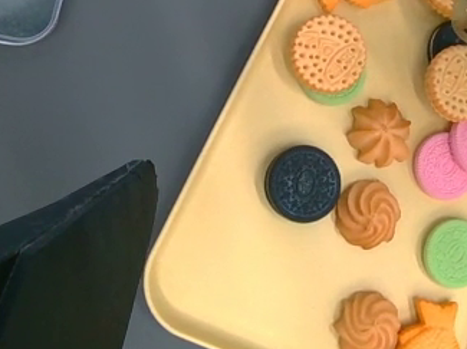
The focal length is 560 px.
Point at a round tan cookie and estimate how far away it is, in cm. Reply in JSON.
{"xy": [457, 78], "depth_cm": 35.3}
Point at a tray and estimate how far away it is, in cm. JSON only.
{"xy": [246, 283], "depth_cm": 32.6}
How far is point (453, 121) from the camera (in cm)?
35.8
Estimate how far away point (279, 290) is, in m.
0.33
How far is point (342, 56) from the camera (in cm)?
33.7
